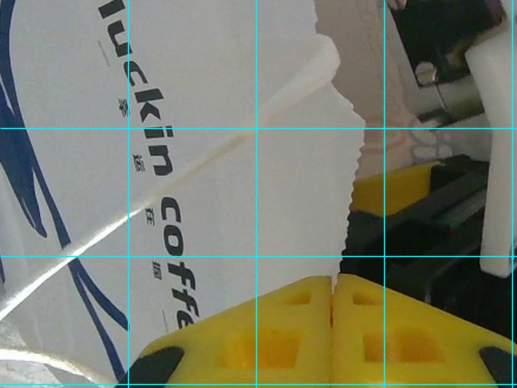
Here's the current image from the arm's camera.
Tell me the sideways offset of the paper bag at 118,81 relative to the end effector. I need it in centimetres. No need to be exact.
left 6 centimetres
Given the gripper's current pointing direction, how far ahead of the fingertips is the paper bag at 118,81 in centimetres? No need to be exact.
approx. 6 centimetres
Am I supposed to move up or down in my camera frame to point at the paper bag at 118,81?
up
